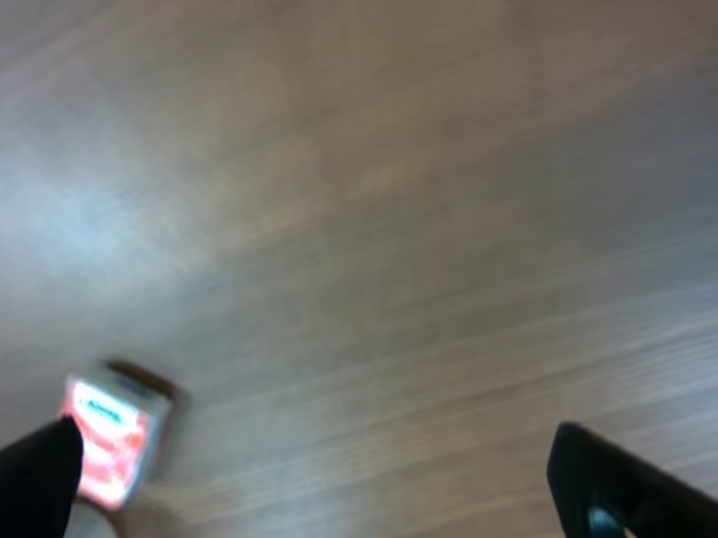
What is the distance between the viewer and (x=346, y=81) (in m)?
0.25

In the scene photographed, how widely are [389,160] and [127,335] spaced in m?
0.19

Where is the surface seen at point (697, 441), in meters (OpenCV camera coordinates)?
(0.179, 0.092, 0.272)

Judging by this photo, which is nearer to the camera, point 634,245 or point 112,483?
point 634,245

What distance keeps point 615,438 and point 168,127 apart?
0.977 ft

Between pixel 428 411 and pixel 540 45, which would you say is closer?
pixel 540 45

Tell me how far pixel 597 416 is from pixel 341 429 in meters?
0.14

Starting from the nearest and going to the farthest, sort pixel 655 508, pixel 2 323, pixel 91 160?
pixel 655 508 → pixel 91 160 → pixel 2 323

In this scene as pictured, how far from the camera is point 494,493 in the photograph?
11.33 inches

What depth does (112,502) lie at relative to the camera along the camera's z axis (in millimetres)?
278

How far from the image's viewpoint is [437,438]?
0.929ft

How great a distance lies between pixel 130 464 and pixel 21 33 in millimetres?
254

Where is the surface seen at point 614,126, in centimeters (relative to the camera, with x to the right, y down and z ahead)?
(12.2, -6.9, 24.3)

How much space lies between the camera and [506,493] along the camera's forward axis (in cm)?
28.7

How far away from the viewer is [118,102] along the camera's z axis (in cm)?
25.8

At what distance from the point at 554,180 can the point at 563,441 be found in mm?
183

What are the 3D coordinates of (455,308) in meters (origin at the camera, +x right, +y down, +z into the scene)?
(0.051, 0.021, 0.267)

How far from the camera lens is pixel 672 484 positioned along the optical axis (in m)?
0.07

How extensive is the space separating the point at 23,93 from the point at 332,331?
8.84 inches

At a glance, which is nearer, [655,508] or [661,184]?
[655,508]

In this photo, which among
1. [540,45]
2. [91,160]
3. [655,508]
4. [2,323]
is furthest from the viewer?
[2,323]

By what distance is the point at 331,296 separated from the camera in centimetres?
27.1

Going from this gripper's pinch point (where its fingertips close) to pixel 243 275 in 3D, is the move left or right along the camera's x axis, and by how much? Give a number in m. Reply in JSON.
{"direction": "left", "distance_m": 0.057}

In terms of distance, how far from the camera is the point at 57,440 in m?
0.08

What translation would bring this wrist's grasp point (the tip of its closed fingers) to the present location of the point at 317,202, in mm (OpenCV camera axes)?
(-14, -70, 166)

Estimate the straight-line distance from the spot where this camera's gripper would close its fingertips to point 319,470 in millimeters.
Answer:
218

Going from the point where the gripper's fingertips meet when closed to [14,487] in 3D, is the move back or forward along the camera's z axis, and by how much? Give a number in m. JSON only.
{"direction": "back", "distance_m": 0.025}
